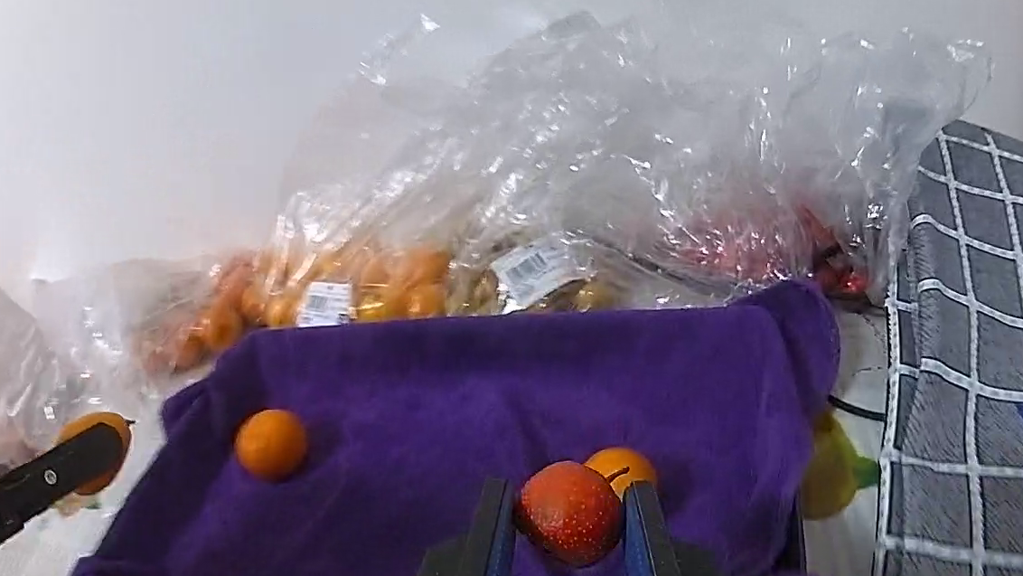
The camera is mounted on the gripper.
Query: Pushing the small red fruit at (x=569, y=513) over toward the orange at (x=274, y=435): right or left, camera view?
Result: left
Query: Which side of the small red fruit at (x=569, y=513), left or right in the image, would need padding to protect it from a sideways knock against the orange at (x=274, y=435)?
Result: left
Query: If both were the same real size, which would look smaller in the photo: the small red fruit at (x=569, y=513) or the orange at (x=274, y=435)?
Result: the orange
